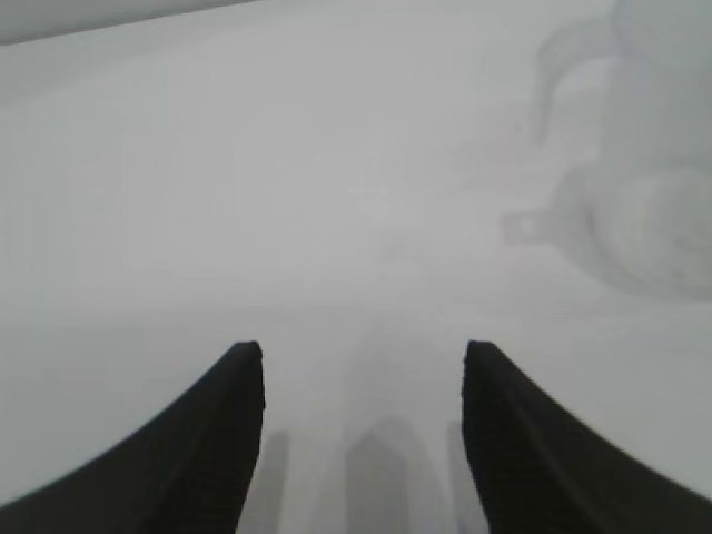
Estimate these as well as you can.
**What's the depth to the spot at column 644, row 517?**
Roughly 64 millimeters from the viewpoint.

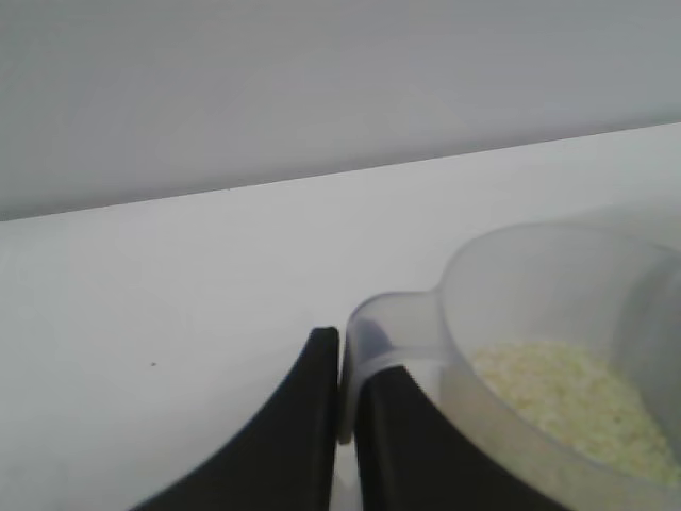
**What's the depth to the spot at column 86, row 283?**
Roughly 217 millimeters from the viewpoint.

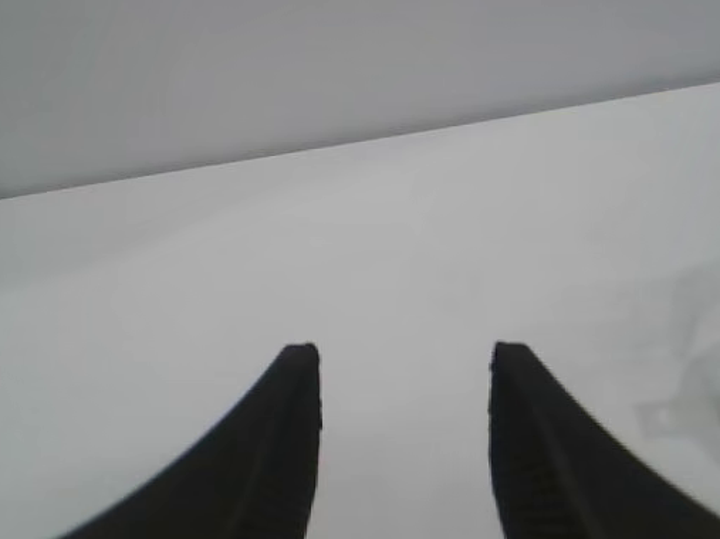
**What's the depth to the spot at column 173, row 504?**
Roughly 77 millimeters from the viewpoint.

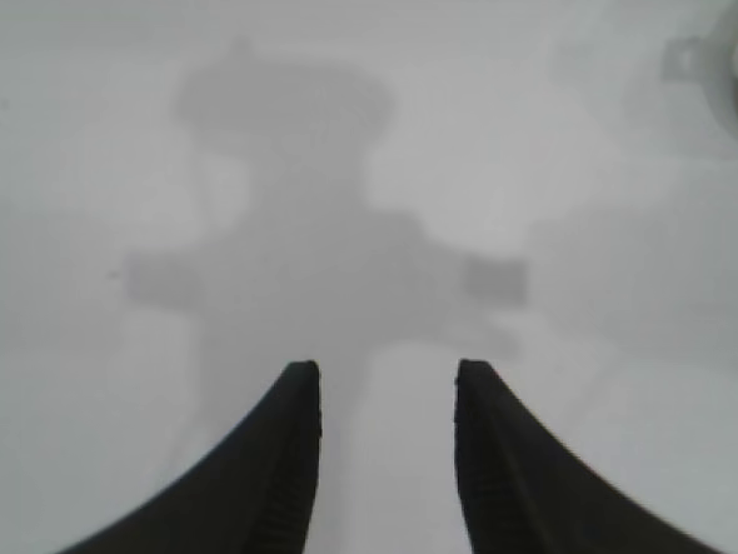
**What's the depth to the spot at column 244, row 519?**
Roughly 73 millimeters from the viewpoint.

